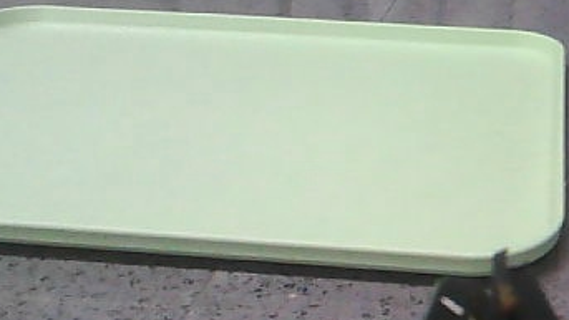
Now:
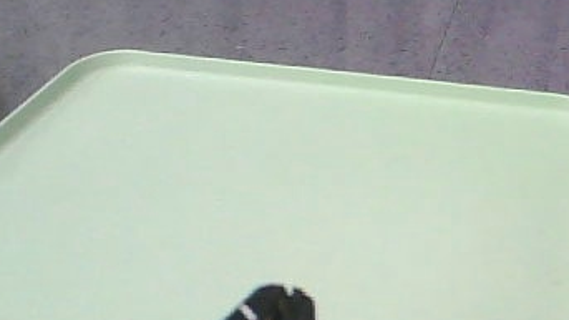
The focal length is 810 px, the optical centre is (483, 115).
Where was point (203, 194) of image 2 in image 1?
[109, 110]
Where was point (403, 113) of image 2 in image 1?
[345, 52]
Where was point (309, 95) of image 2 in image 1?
[241, 40]
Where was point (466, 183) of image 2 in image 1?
[414, 100]
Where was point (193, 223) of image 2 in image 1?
[94, 131]
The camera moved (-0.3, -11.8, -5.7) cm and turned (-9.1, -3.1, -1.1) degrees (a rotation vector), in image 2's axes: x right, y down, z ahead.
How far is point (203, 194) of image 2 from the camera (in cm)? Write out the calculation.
Match in image 1: (109, 110)
Lens distortion: small
With the camera's turn undone = (109, 110) rotated by (9.1, 3.1, 1.1) degrees = (158, -25)
Shift in y = -25 - 194 = -219 px
Pixels from centre = -25 - 115 = -140 px
Depth = (focal length * move down - pixels from centre * move ahead) / shift = (810 * (-11.8) - (-140) * (-5.7)) / (-219) = (-9558 - 798) / (-219) = -10356 / (-219) = 47.3 cm
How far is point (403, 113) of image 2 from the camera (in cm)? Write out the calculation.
Match in image 1: (345, 52)
Lens distortion: small
With the camera's turn undone = (345, 52) rotated by (9.1, 3.1, 1.1) degrees = (389, -81)
Shift in y = -81 - 113 = -194 px
Pixels from centre = -81 - 115 = -196 px
Depth = (focal length * move down - pixels from centre * move ahead) / shift = (810 * (-11.8) - (-196) * (-5.7)) / (-194) = (-9558 - 1117.2) / (-194) = -10675.2 / (-194) = 55.0 cm
